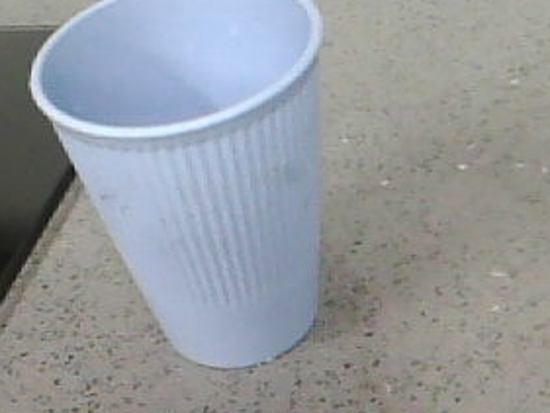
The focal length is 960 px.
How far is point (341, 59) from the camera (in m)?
0.447
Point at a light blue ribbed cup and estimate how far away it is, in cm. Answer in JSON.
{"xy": [179, 94], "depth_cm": 30.7}
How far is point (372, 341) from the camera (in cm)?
32.0
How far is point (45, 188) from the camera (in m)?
0.406
